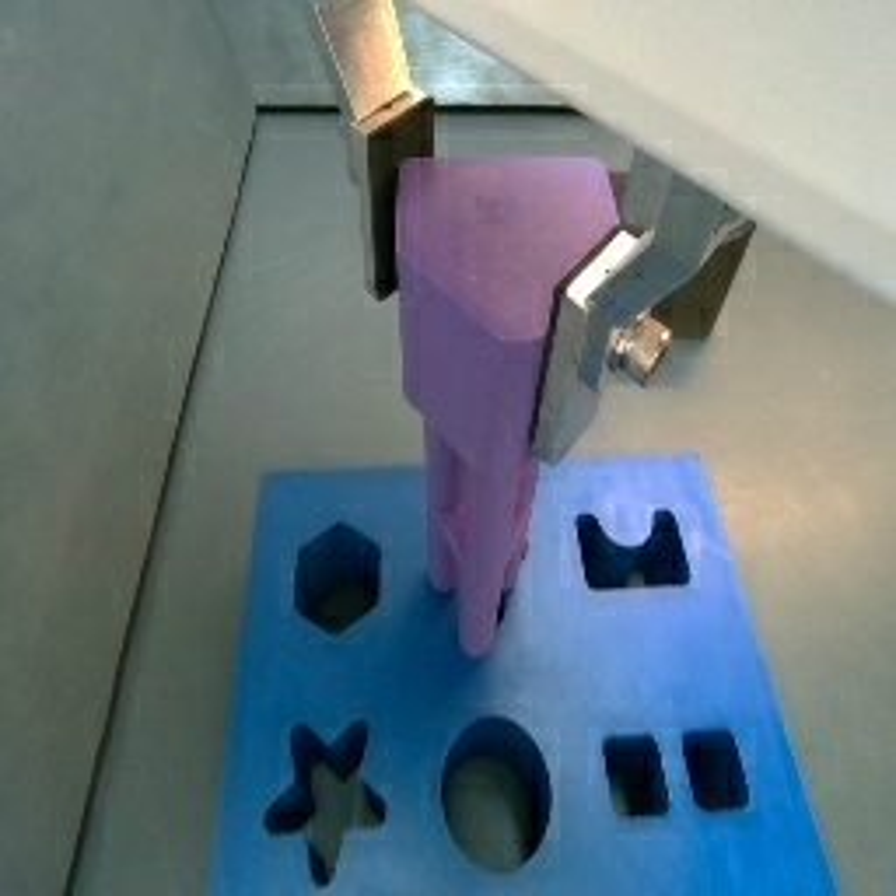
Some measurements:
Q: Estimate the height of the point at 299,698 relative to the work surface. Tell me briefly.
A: The point at 299,698 is 4.9 cm above the work surface.
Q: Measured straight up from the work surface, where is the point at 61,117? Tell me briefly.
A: Measured up from the work surface, the point at 61,117 is at 10.6 cm.
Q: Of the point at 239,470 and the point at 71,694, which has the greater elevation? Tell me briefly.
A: Of the point at 239,470 and the point at 71,694, the point at 71,694 is higher.
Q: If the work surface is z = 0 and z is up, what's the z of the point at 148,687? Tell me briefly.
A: Measured up from the work surface, the point at 148,687 is at 0.0 cm.
